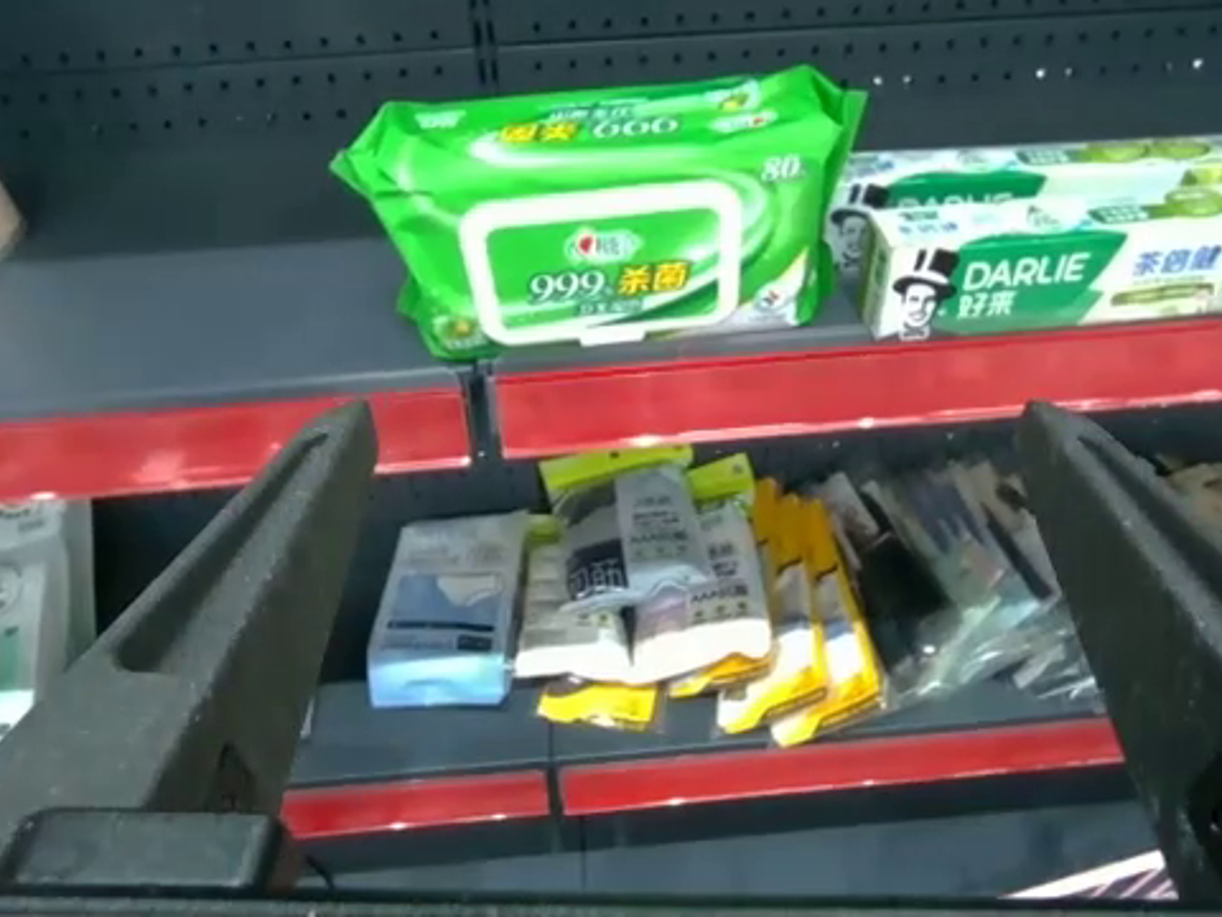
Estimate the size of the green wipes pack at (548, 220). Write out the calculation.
Physical size ≈ 17.9 cm
Edge pixels: (391, 234), (827, 196)
Size in the image = √((827 − 391)² + (234 − 196)²) = 438 px
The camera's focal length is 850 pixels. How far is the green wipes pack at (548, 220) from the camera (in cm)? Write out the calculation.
Distance from the camera = focal length × physical size ÷ size in the image = 850 × 17.9 ÷ 438 = 34.7 cm
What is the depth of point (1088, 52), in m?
0.611
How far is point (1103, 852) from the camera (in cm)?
100.7
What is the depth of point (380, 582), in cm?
81.1
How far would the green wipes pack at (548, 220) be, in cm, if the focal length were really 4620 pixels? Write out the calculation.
Distance from the camera = focal length × physical size ÷ size in the image = 4620 × 17.9 ÷ 438 = 188.8 cm
